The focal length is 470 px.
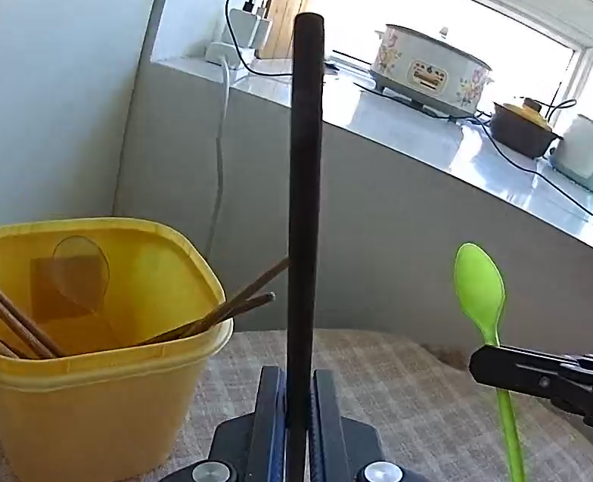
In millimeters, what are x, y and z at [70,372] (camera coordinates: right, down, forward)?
(-96, 55, 175)

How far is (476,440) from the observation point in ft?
1.307

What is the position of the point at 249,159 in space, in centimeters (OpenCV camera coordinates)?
(-5.4, -9.5, 53.6)

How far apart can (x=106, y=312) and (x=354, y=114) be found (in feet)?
1.366

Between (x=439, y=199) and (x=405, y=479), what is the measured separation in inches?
17.92

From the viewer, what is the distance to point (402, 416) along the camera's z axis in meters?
0.410

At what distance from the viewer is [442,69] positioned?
86.6cm

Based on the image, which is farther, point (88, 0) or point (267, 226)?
point (267, 226)

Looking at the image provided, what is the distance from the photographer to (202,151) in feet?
1.798

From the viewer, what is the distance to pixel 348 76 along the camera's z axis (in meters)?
1.004

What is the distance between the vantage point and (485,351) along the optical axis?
203 mm

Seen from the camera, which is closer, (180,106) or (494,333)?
(494,333)

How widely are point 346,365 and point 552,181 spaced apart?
0.589 metres

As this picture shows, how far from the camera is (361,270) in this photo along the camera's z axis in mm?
552

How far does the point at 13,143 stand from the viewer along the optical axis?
372 mm

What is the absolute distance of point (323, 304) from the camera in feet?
1.909

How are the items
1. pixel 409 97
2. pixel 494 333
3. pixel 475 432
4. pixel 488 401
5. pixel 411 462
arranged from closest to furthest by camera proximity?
1. pixel 494 333
2. pixel 411 462
3. pixel 475 432
4. pixel 488 401
5. pixel 409 97

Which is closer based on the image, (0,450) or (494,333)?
(494,333)

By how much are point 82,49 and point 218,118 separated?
179 mm

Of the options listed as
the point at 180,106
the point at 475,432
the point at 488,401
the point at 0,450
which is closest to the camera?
the point at 0,450

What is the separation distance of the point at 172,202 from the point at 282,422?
1.713 feet

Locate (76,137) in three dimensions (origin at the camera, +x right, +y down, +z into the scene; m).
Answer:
(-0.244, -0.117, 0.468)

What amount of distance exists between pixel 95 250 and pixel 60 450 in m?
0.126
